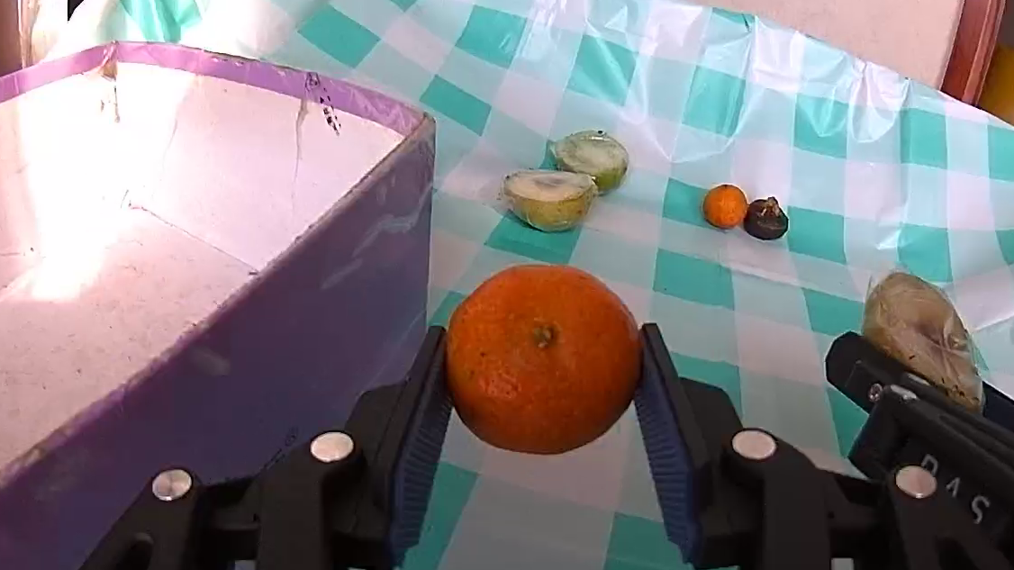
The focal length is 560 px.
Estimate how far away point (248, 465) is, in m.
0.121
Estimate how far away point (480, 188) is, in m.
0.432
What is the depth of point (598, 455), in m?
0.225
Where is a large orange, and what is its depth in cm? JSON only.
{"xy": [540, 342], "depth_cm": 10.0}
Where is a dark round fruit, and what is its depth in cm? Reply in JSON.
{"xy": [765, 220], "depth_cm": 43.9}
